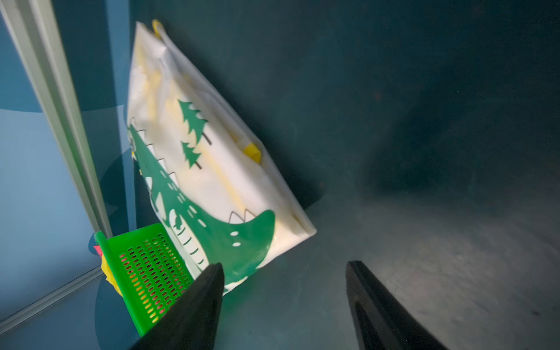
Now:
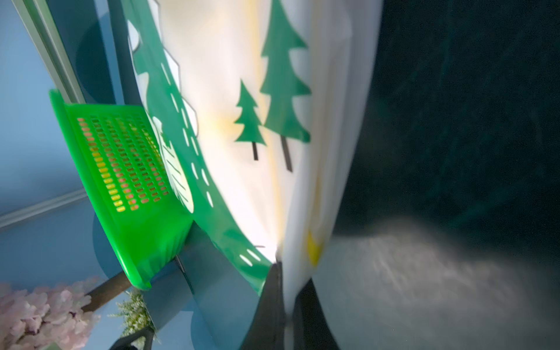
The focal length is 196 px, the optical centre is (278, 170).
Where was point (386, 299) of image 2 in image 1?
out of view
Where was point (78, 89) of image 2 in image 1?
[101, 205]
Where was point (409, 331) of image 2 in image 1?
out of view
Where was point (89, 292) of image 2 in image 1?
out of view
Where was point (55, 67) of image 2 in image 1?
[88, 199]
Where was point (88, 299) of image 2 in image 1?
out of view
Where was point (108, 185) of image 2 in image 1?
[147, 307]
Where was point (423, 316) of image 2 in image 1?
out of view
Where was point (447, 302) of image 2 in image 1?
out of view
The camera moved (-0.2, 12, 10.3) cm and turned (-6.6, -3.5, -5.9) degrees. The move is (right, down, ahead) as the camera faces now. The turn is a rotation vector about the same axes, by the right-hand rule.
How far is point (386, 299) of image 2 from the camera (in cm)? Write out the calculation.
Same point in image 1: out of view, so can't triangulate
Estimated depth ≈ 10.1 cm
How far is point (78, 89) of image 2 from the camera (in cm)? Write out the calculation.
Same point in image 1: (101, 205)
Lens distortion: small, but non-square pixels can throw off triangulation
Estimated depth ≈ 36.0 cm
